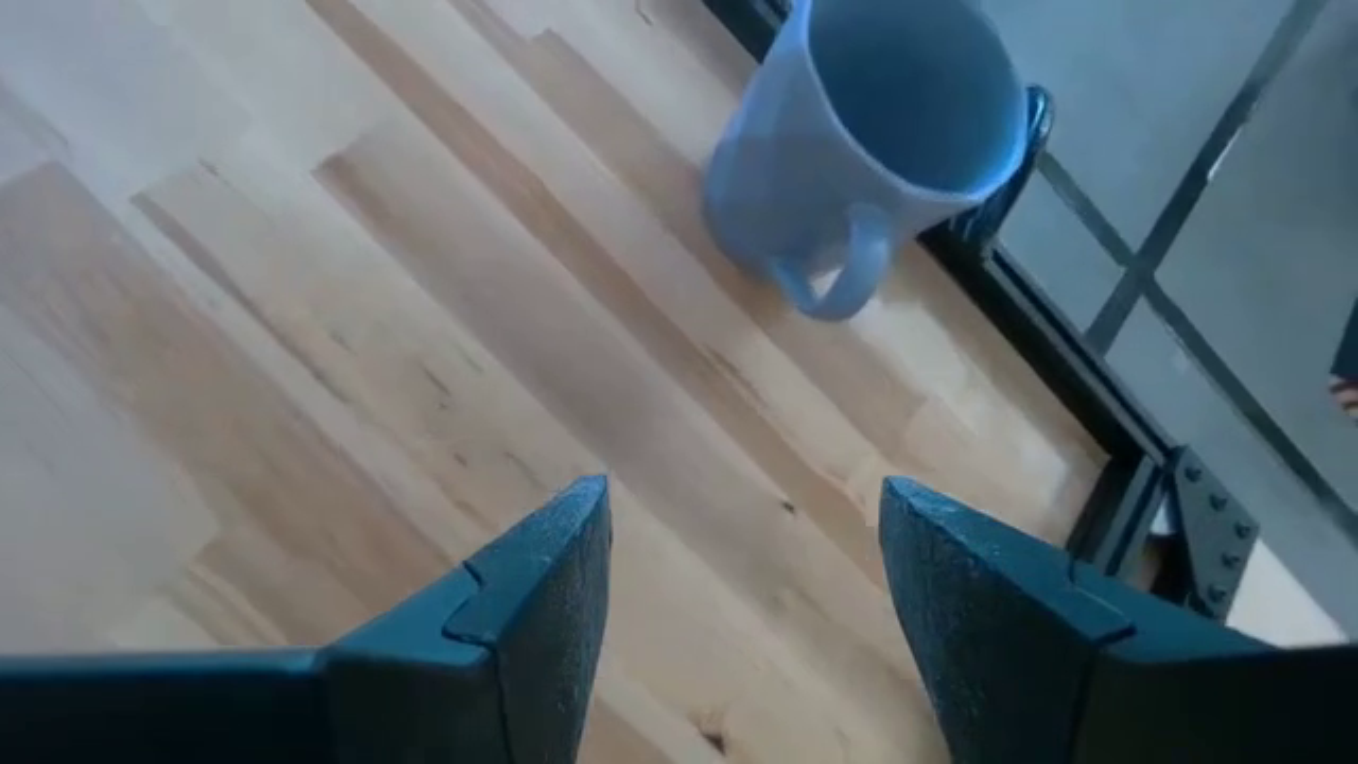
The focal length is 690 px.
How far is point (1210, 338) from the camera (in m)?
1.839
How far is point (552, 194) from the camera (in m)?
0.266
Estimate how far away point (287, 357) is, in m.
0.220
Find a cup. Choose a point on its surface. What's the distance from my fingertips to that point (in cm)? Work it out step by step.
Where the fingertips would meet: pixel (756, 502), depth ≈ 10.9 cm
Cup: pixel (832, 134), depth ≈ 19.8 cm
Forward = object depth - fingertip depth = 19.8 - 10.9 = 8.9 cm
Right of the fingertips ≈ 3.1 cm
Down from the fingertips ≈ -9.1 cm
Distance = √(forward² + right² + down²) = √(8.9² + 3.1² + (-9.1)²) = 13.1 cm
